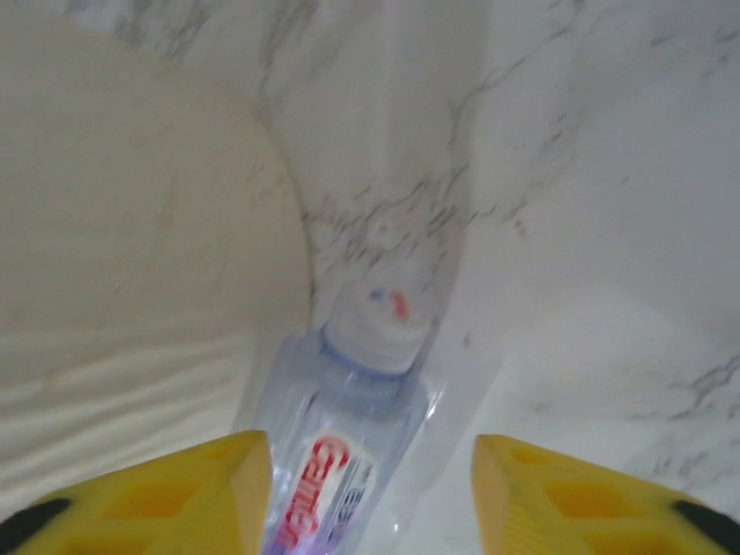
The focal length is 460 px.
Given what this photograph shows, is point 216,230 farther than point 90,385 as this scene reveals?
Yes

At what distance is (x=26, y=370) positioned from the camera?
11.0 centimetres

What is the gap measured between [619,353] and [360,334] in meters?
0.078

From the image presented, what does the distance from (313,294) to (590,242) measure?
0.375 feet

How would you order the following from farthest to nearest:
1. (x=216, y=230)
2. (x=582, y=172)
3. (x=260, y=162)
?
(x=260, y=162) → (x=216, y=230) → (x=582, y=172)

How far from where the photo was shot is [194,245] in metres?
0.151

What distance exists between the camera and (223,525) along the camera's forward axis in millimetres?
67

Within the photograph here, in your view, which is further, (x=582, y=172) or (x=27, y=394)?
(x=582, y=172)

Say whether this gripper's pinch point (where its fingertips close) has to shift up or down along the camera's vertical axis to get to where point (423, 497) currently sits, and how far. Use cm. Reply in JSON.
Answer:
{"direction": "down", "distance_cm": 4.9}

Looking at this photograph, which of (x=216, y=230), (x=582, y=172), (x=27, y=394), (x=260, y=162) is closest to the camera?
(x=27, y=394)

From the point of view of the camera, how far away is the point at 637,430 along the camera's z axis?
134 mm

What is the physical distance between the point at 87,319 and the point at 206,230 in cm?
4.9

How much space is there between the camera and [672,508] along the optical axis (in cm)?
6.2

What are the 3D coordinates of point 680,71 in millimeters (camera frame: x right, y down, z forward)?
(84, -57, 122)

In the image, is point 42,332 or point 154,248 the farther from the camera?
point 154,248

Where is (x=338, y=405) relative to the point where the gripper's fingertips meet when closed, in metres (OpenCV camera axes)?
(-0.010, 0.002, 0.047)

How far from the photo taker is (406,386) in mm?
150

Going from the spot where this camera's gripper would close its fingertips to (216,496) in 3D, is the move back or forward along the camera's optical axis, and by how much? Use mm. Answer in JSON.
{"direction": "back", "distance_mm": 28}

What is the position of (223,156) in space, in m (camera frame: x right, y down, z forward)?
(-0.056, -0.048, 0.174)

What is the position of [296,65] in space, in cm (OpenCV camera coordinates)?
(-3.2, -9.6, 20.1)

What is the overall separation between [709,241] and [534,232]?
0.151 ft

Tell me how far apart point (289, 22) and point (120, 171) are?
0.113 m

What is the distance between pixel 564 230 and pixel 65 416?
15.3 cm

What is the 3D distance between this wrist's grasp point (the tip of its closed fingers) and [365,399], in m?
0.049

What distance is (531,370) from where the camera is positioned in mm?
151

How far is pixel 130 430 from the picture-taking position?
14.0 centimetres

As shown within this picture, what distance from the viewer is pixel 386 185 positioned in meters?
0.178
